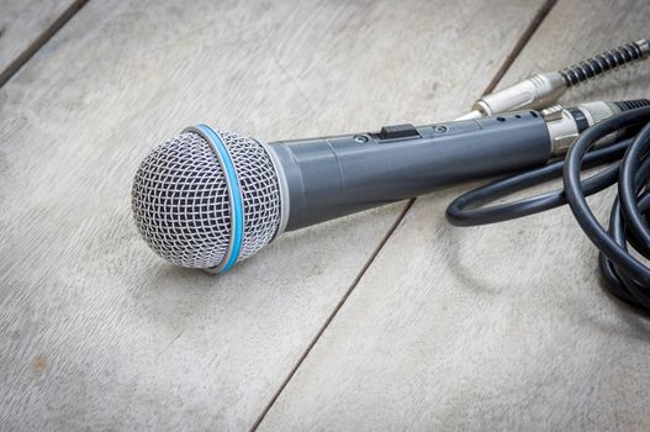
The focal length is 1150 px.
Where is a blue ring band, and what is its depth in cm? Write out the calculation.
Pixel: (233, 196)
Opposite edges: (209, 126), (236, 261)
Size in pixels = √((236 - 209)² + (261 - 126)²) = 138 px
True size ≈ 4.6 cm
Distance from the camera = focal length · true size / size in pixels = 1150 · 4.6 / 138 = 38.3 cm
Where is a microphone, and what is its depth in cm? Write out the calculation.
Pixel: (321, 177)
Opposite edges: (136, 214), (617, 110)
Size in pixels = √((617 - 136)² + (214 - 110)²) = 492 px
True size ≈ 17.4 cm
Distance from the camera = focal length · true size / size in pixels = 1150 · 17.4 / 492 = 40.7 cm
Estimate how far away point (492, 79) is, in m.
0.493
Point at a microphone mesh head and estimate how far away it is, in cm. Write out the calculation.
Pixel: (204, 199)
Opposite edges: (133, 210), (279, 188)
Size in pixels = √((279 - 133)² + (210 - 188)²) = 148 px
True size ≈ 5.0 cm
Distance from the camera = focal length · true size / size in pixels = 1150 · 5.0 / 148 = 38.9 cm
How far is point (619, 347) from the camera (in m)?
0.415
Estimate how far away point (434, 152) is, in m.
0.433
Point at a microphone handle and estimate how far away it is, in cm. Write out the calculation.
Pixel: (402, 163)
Opposite edges: (286, 185), (548, 133)
Size in pixels = √((548 - 286)² + (185 - 133)²) = 267 px
True size ≈ 9.9 cm
Distance from the camera = focal length · true size / size in pixels = 1150 · 9.9 / 267 = 42.6 cm
